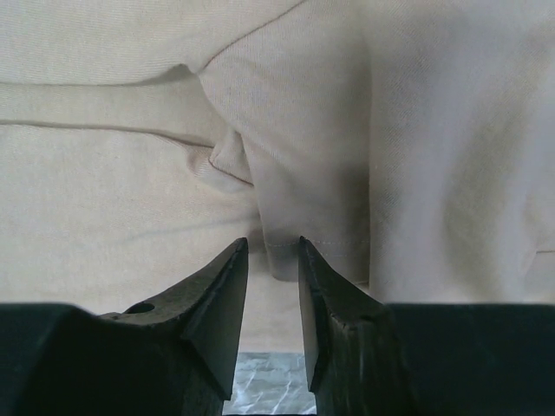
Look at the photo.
Find the real distance, not the image one, between the spot at <158, 27> and the spot at <458, 68>. Give it in centimeters.
Just about 10.5 centimetres.

The spot at <7, 310> vs the spot at <180, 174>, which is nearer the lens?
Pretty sure it's the spot at <7, 310>.

Camera-to-spot at <158, 27> range (centimeters)?
Roughly 12.0 centimetres.

Camera-to-spot at <96, 253> range (centimeters)?
I'd estimate 15.9 centimetres.

Say whether the spot at <458, 68> sits closer to the lens than the spot at <330, 246> does.
Yes

In this image, is the spot at <252, 165> over 6.9 centimetres away from the camera?
Yes

